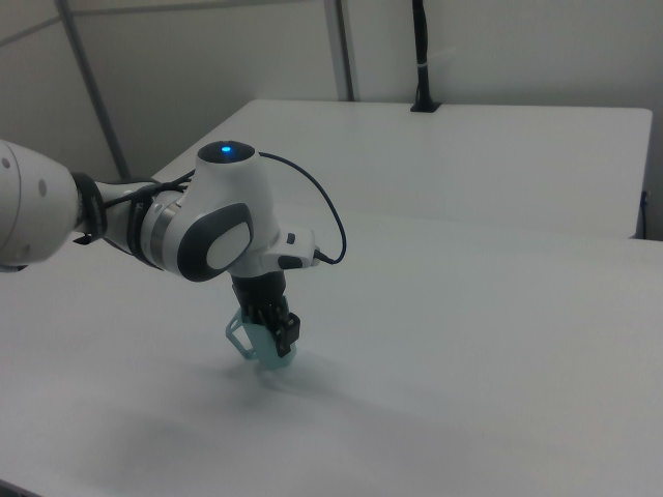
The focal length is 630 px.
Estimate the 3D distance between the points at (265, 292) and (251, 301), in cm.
2.7
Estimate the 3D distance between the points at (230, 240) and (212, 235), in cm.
2.9
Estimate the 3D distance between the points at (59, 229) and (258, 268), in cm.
31.9
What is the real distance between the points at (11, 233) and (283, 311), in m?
0.441
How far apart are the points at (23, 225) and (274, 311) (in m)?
0.427
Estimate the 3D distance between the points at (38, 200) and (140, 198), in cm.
23.2
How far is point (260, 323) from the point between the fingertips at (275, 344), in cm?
4.1
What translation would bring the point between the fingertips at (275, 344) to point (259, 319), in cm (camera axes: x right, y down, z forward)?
-2.3, -4.1, -1.2
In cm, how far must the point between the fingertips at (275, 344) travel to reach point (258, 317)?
5.2
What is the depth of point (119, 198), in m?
0.754
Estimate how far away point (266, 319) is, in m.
0.915
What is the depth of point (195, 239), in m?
0.709
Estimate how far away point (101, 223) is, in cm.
73.9
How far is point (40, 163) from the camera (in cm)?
54.1
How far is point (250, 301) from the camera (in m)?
0.880
